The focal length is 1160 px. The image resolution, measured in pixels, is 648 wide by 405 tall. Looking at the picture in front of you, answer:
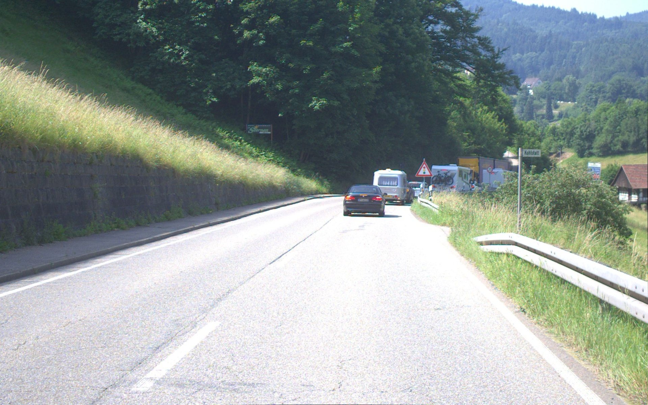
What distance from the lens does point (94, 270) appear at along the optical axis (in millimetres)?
19418

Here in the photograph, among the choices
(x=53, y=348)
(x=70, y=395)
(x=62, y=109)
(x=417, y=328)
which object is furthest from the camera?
(x=62, y=109)

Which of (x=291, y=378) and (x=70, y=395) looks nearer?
(x=70, y=395)

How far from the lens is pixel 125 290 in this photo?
52.5 ft

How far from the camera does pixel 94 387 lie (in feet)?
28.2

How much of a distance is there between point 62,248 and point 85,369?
45.6ft

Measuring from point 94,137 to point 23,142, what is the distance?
235 inches

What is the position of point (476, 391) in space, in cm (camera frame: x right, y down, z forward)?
(114, 141, 852)

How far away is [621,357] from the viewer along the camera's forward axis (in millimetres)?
9214

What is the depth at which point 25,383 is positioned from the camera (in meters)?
8.70

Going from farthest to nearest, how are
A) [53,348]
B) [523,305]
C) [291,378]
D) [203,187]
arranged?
[203,187] → [523,305] → [53,348] → [291,378]

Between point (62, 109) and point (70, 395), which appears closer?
point (70, 395)

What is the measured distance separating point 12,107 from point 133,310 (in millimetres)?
10301

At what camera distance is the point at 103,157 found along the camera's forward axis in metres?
29.7

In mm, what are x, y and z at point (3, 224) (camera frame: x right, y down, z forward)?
(-5897, 478, 21447)

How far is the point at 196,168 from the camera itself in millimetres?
43578

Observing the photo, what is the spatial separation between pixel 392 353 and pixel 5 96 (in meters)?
15.4

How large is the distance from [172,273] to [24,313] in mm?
5474

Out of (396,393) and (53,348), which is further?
(53,348)

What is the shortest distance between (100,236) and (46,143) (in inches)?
130

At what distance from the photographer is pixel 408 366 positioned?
9690mm

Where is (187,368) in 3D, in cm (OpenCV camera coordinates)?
(-110, 139, 949)

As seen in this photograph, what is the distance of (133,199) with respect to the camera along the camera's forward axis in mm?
32353
